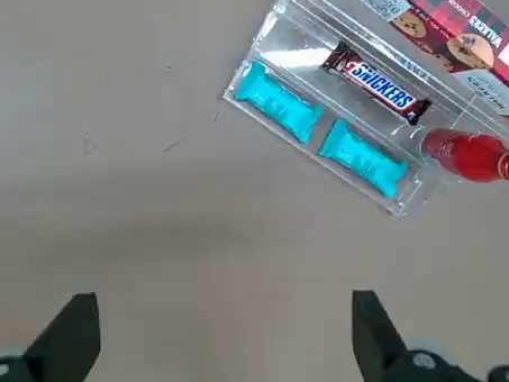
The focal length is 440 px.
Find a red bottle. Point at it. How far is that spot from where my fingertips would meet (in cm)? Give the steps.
Where the fingertips would meet: at (229, 293), depth: about 15.6 cm
Red bottle: at (480, 158), depth: about 43.4 cm
Ahead = object depth - fingertip depth = 43.4 - 15.6 = 27.8 cm
Right of the fingertips: about 23.7 cm
Down from the fingertips: about -3.7 cm
Straight-line distance = sqrt(ahead^2 + right^2 + down^2) = sqrt(27.8^2 + 23.7^2 + (-3.7)^2) = 36.7 cm
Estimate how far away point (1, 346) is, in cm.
67.0
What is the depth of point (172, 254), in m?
0.656
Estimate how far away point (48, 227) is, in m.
0.654
